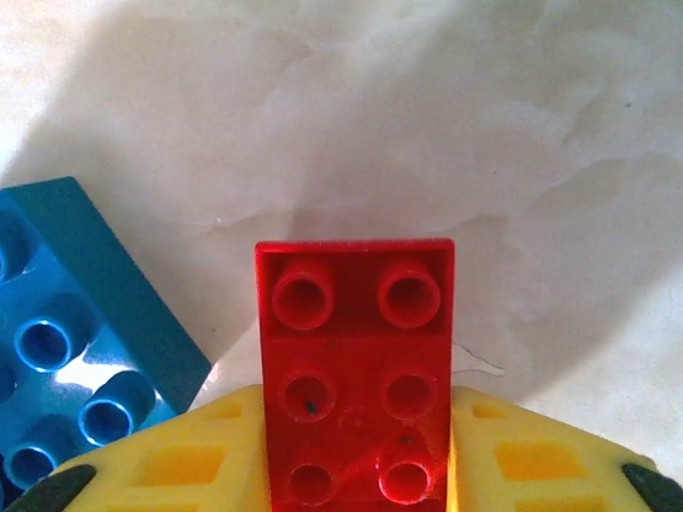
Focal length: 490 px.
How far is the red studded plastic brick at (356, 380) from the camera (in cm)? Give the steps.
Real size ≈ 3.0 cm
Edges: (263, 380), (449, 380)
Size in pixels = 449 - 263 = 186 px
Depth = focal length · real size / size in pixels = 490 · 3.0 / 186 = 7.9 cm
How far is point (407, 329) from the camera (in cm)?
7.6
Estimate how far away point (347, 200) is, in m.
0.094
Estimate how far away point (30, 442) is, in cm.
8.2
